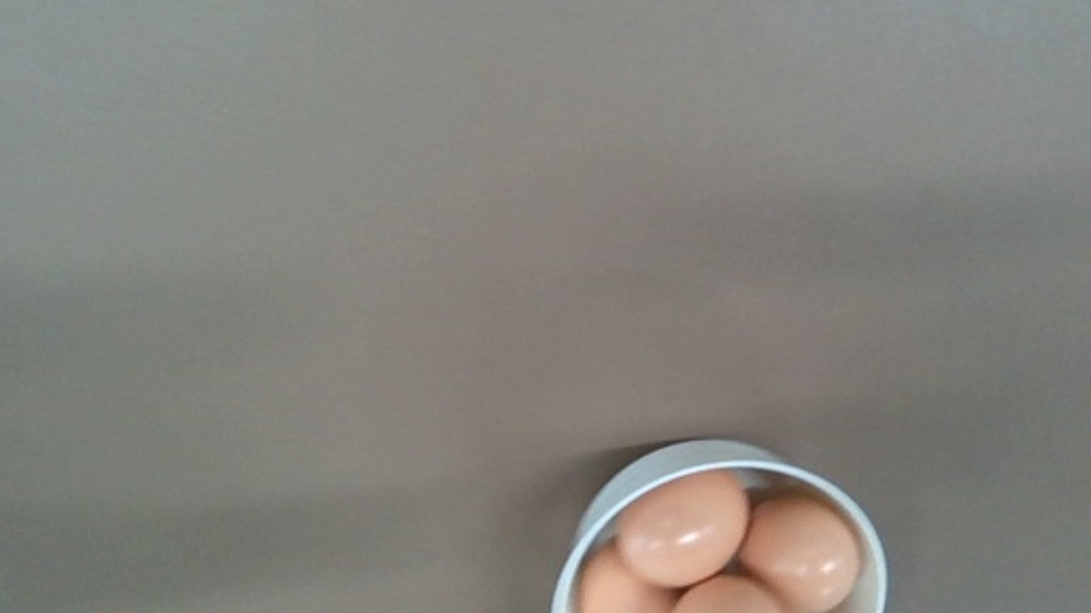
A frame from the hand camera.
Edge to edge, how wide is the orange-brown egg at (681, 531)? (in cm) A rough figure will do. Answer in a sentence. Side to side, the width of the orange-brown egg at (681, 531) is about 5 cm.
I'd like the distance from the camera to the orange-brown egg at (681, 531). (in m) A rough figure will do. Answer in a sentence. The orange-brown egg at (681, 531) has a depth from the camera of 0.27 m.
